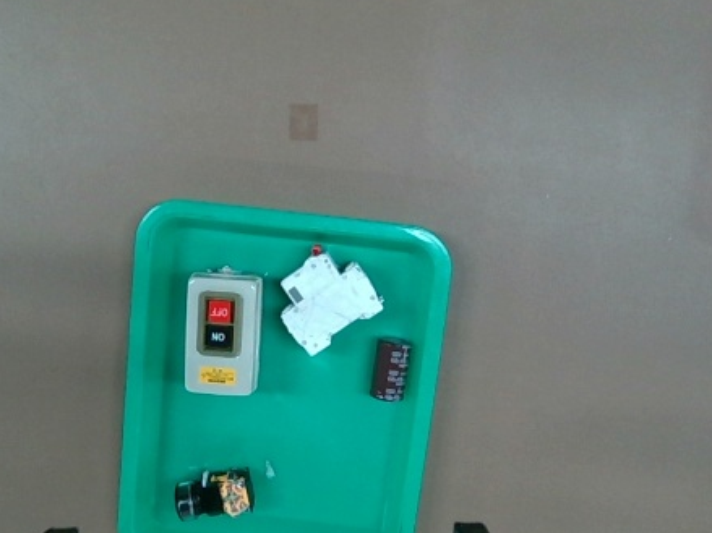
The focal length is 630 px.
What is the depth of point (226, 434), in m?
0.58
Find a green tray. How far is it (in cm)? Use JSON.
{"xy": [331, 524], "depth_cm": 58.6}
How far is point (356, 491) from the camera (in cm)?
57.9
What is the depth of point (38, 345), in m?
0.57
